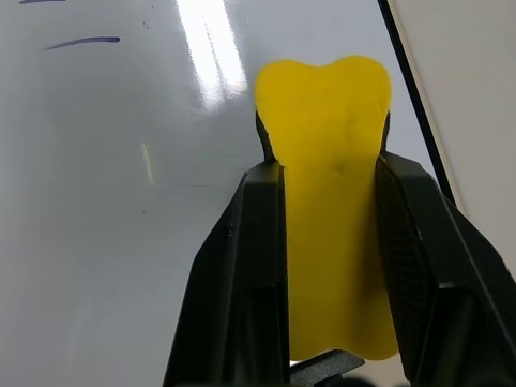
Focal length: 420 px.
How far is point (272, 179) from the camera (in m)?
0.08
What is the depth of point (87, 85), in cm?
17.2
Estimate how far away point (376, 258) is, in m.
0.09
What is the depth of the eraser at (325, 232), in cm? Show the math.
Real size ≈ 6.4 cm
Opposite edges: (322, 65), (328, 350)
Size in the image = √((328 - 322)² + (350 - 65)²) = 285 px
Distance = focal length · real size / size in the image = 420 · 6.4 / 285 = 9.4 cm
